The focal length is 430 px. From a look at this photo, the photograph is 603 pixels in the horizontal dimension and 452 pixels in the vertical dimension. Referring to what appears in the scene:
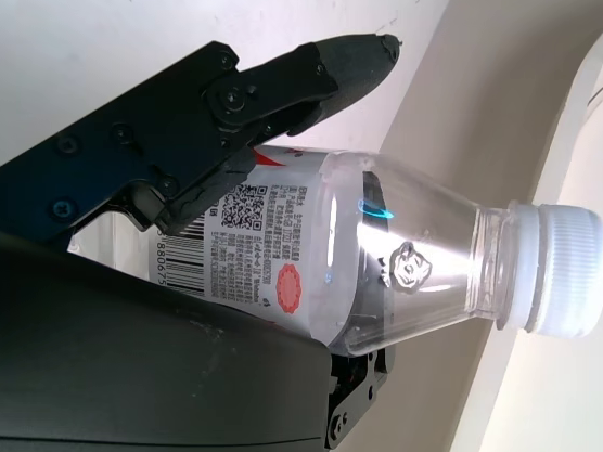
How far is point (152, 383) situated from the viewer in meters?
0.062

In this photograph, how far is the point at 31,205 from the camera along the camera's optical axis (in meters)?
0.067

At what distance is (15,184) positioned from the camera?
0.066 m

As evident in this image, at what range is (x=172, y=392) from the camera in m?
0.064

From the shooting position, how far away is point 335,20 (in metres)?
0.437

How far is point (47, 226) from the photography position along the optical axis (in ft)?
0.220

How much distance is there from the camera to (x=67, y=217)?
0.069m

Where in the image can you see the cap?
(562,267)

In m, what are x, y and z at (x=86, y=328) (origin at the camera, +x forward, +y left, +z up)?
(0.056, 0.028, -0.014)

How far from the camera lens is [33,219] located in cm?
6.6
